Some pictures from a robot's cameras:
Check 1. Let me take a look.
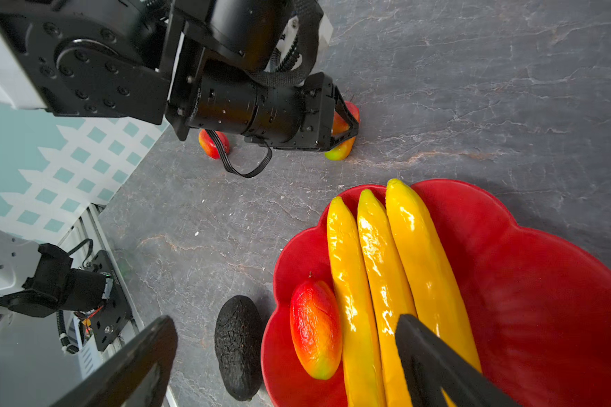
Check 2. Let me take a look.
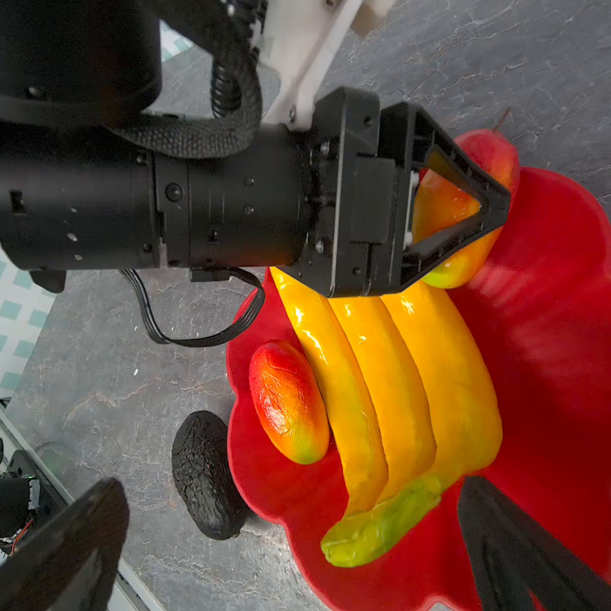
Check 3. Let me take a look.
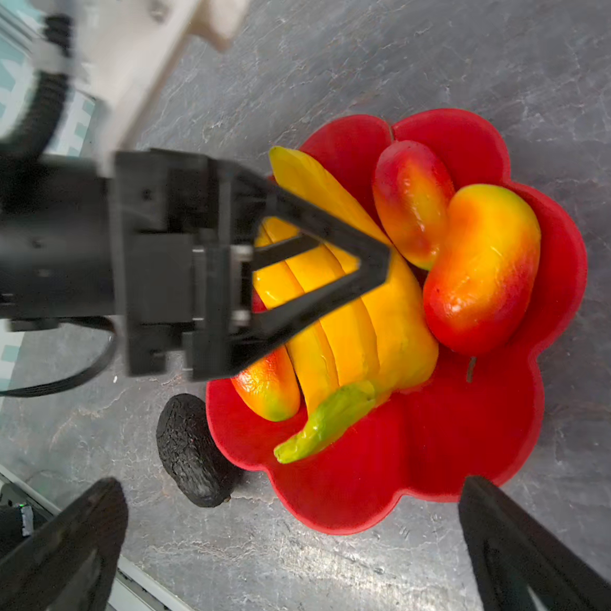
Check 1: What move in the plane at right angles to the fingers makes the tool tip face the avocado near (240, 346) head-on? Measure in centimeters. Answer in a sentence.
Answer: Move 4.6 cm left and 14.7 cm down.
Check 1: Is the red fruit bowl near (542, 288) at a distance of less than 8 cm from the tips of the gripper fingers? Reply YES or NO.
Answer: NO.
